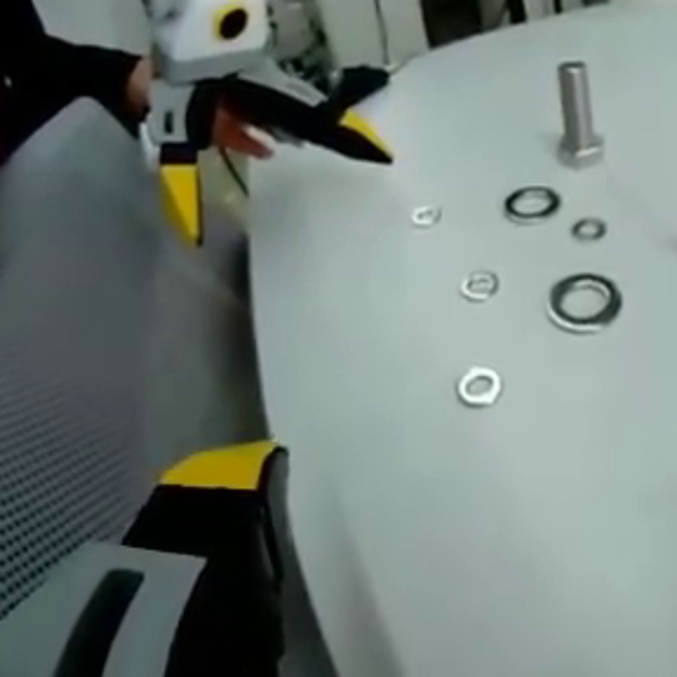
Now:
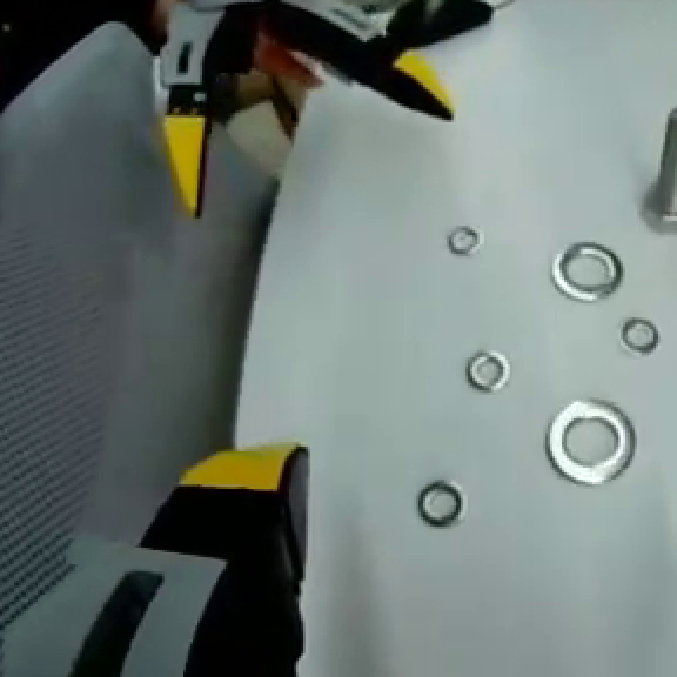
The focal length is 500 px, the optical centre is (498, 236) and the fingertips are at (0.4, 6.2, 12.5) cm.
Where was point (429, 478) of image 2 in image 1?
[459, 373]
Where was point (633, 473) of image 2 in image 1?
[625, 312]
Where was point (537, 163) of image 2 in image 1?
[465, 155]
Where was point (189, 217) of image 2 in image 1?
[190, 246]
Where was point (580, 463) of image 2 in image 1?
[578, 319]
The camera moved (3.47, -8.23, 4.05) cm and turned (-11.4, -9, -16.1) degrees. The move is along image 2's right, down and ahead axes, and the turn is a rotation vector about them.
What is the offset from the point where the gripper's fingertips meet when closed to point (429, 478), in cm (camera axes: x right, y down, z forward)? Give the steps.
Same point in image 1: (459, 373)
Lens distortion: too large to triangulate
Estimated depth ≈ 18.3 cm
Right of the camera ≈ -2.8 cm
Down from the camera ≈ 9.7 cm
Offset = (right, down, depth) − fingertips = (-2.8, 9.7, 18.3) − (0.4, 6.2, 12.5) = (-3.2, 3.5, 5.8) cm
Between the fingers? no
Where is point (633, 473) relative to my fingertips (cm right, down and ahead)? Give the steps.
Same point in image 1: (625, 312)
Lens distortion: too large to triangulate
Estimated depth ≈ 17.7 cm
Right of the camera ≈ 5.4 cm
Down from the camera ≈ 9.4 cm
Offset = (right, down, depth) − fingertips = (5.4, 9.4, 17.7) − (0.4, 6.2, 12.5) = (5.0, 3.2, 5.2) cm
Between the fingers? no
